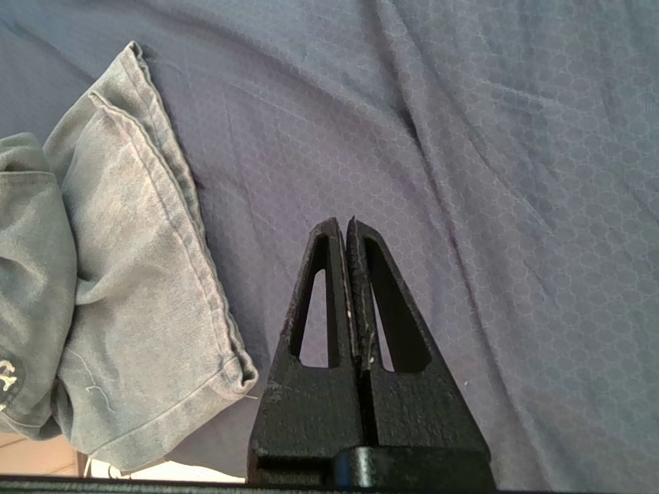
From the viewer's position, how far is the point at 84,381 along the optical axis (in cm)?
37.7

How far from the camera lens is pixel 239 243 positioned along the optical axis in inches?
12.84

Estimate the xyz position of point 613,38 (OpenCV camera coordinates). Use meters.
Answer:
(0.137, -0.101, 0.220)

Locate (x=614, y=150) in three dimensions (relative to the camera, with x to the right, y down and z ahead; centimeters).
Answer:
(13.9, -4.7, 22.1)

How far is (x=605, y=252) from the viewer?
0.737 ft

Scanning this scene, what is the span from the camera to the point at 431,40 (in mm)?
256

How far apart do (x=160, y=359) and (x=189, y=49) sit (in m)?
0.249

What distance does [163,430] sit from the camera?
1.148 feet

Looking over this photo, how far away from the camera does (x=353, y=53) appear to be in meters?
0.280

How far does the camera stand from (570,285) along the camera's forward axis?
0.760 ft

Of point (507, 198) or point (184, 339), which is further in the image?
point (184, 339)

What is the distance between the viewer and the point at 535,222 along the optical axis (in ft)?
0.776

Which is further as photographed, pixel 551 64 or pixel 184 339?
pixel 184 339

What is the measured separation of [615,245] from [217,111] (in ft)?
0.885

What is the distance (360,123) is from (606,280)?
6.32 inches

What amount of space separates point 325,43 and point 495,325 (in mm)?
202
